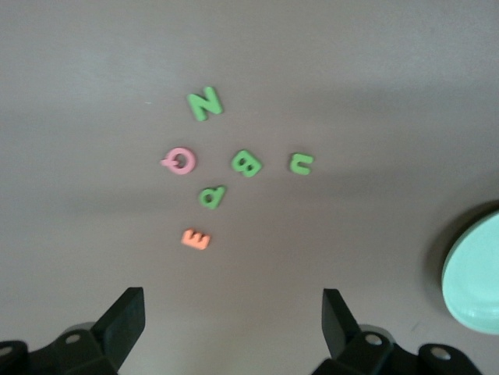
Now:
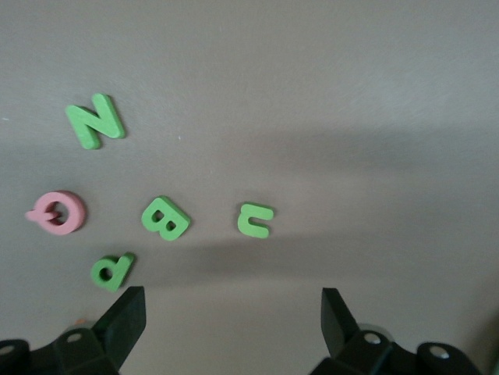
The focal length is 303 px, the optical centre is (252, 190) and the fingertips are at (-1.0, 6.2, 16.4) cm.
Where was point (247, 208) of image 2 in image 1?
[297, 156]
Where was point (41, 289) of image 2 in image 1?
[168, 208]
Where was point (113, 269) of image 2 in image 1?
[213, 195]
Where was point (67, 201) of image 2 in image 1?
[185, 153]
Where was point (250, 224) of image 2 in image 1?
[299, 166]
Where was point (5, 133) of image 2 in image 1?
[148, 112]
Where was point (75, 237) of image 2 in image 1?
[189, 175]
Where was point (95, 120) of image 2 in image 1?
[205, 103]
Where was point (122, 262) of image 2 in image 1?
[219, 190]
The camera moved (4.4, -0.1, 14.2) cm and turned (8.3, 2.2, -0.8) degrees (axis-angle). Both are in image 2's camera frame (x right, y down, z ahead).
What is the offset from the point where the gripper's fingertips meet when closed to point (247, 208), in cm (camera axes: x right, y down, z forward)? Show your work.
Same point in image 1: (297, 156)
Lens distortion: small
Corrected for the turn = (297, 156) rotated by (-8.3, -2.2, 0.8) degrees = (285, 201)
Shift in x = 285 − 247 = 38 px
Pixels from centre = 285 − 252 = 33 px
Depth = (focal length × move right − pixels from centre × move ahead) / shift = (303 × 4.4 − 33 × 14.2) / 38 = (1333.2 − 468.6) / 38 = 864.6 / 38 = 22.8 cm
Right of the camera = (x − centre x) × depth / focal length = (247 − 252) × 22.8 / 303 = -0.4 cm
Down from the camera = (y − centre y) × depth / focal length = (208 − 190) × 22.8 / 303 = 1.4 cm
Offset = (right, down, depth) − fingertips = (-0.4, 1.4, 22.8) − (-1.0, 6.2, 16.4) = (0.6, -4.8, 6.4) cm
Between the fingers? no
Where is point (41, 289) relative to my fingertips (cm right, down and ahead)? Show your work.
Same point in image 1: (168, 208)
Lens distortion: small
Corrected for the turn = (168, 208) rotated by (-8.3, -2.2, 0.8) degrees = (153, 252)
Shift in x = 153 − 41 = 112 px
Pixels from centre = 153 − 252 = -99 px
Depth = (focal length × move right − pixels from centre × move ahead) / shift = (303 × 4.4 − (-99) × 14.2) / 112 = (1333.2 − (-1405.8)) / 112 = 2739 / 112 = 24.5 cm
Right of the camera ≈ -17.2 cm
Down from the camera ≈ 8.1 cm
Offset = (right, down, depth) − fingertips = (-17.2, 8.1, 24.5) − (-1.0, 6.2, 16.4) = (-16.2, 1.9, 8.1) cm
Between the fingers? no
